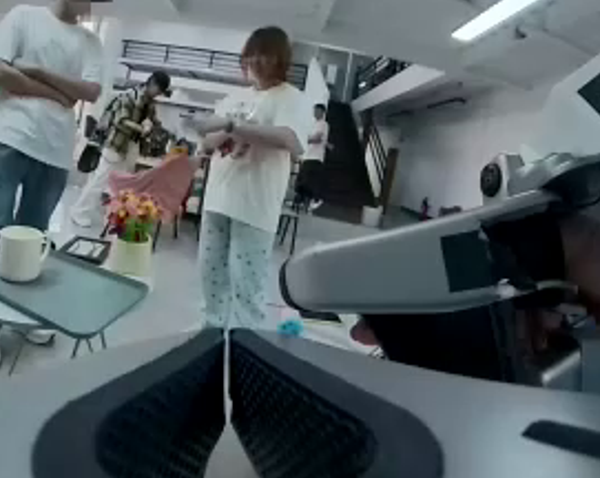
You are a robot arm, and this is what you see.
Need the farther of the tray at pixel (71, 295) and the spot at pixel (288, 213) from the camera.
The spot at pixel (288, 213)
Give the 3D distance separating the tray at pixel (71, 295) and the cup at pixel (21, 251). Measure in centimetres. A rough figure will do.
Approx. 13 cm
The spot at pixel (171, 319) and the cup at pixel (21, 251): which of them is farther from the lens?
The spot at pixel (171, 319)
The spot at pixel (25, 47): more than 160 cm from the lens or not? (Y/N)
N
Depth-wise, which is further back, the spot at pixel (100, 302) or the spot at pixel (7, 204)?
The spot at pixel (7, 204)
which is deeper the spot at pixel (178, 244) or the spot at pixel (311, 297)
The spot at pixel (178, 244)
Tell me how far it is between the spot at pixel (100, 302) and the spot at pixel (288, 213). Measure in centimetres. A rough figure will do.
Approx. 295 cm
